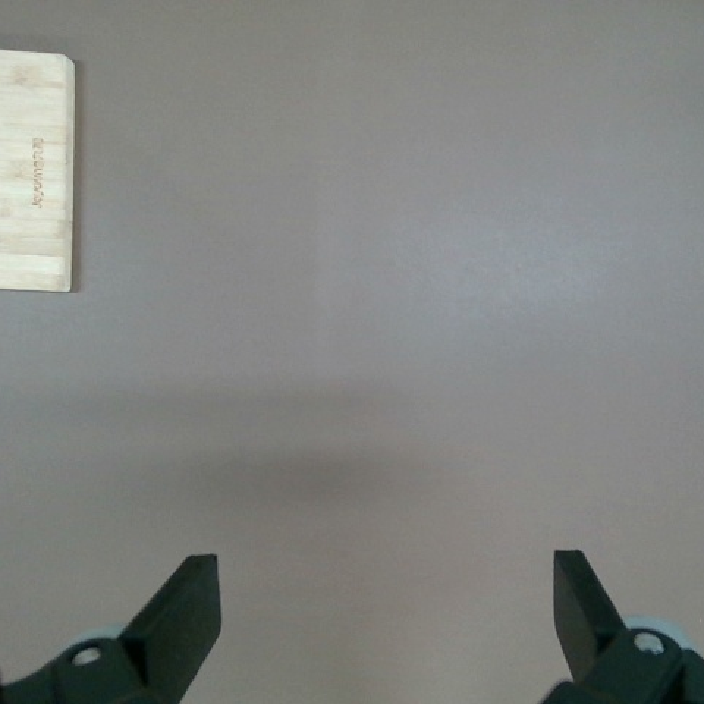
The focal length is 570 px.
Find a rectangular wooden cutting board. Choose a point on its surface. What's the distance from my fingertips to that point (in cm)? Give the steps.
Where the fingertips would meet: at (387, 561), depth ≈ 16.4 cm
Rectangular wooden cutting board: at (12, 96), depth ≈ 57.1 cm
Ahead = object depth - fingertip depth = 57.1 - 16.4 = 40.7 cm
Right of the fingertips ≈ -40.8 cm
Down from the fingertips ≈ -32.2 cm
Straight-line distance = √(ahead² + right² + down²) = √(40.7² + (-40.8)² + (-32.2)²) = 66.0 cm
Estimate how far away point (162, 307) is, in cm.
60.2
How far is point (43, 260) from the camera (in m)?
0.583
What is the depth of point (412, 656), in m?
0.632
